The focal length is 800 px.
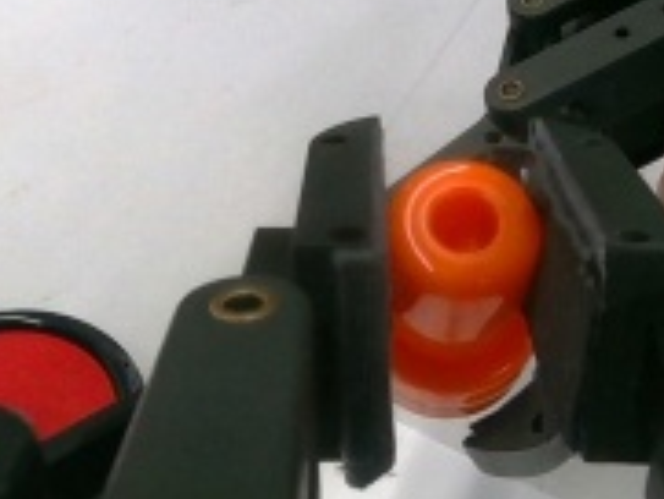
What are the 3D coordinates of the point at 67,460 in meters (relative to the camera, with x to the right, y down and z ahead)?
(-0.023, 0.019, 0.073)

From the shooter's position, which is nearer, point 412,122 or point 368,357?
point 368,357

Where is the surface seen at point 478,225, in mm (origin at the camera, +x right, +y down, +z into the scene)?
(19, -3, 100)

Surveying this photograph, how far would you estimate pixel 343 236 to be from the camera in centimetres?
8.1

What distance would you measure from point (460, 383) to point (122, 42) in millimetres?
249

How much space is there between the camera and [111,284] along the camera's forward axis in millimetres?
235

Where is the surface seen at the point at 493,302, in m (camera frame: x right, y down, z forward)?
(0.020, 0.007, 0.098)

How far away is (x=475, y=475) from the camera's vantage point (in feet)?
0.667

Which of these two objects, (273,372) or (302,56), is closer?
(273,372)

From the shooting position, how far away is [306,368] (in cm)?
6.8

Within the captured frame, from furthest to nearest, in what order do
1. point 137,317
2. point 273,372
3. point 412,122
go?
point 412,122
point 137,317
point 273,372

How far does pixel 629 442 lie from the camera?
8.5 centimetres

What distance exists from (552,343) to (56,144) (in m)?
0.218

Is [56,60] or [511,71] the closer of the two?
[511,71]

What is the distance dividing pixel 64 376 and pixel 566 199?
14.9 cm

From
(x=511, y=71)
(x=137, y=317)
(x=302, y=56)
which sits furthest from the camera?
(x=302, y=56)

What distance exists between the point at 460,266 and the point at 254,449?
0.045m

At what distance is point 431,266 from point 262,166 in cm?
18.3

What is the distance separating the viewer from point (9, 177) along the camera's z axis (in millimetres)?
259

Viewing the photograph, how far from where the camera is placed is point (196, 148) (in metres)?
0.275

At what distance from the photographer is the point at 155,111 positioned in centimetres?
28.6

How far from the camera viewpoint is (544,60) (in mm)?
153
